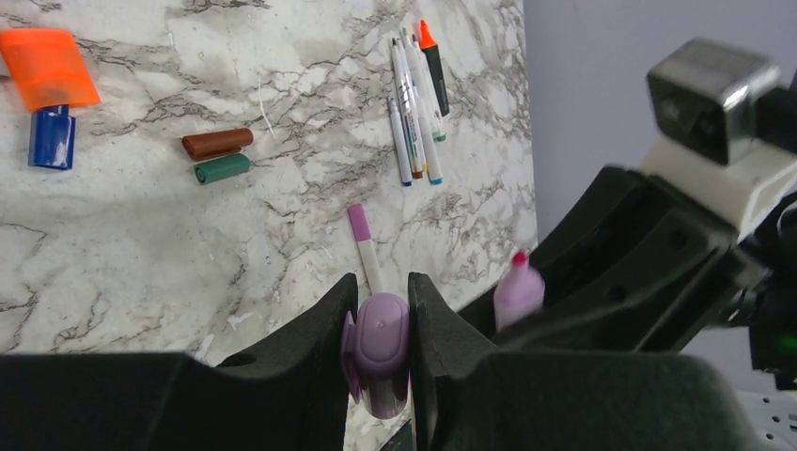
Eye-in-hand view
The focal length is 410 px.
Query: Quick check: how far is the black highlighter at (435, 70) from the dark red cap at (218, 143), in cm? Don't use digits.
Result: twenty-seven centimetres
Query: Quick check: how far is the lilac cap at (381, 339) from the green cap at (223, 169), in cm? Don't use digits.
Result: eighteen centimetres
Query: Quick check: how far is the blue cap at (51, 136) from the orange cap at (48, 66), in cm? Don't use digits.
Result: three centimetres
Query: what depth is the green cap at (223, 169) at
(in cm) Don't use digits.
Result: twenty-four centimetres
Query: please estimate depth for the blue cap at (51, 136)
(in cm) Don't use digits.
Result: seventeen centimetres
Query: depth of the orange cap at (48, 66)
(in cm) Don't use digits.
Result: seventeen centimetres
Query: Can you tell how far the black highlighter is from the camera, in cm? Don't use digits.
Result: forty-three centimetres
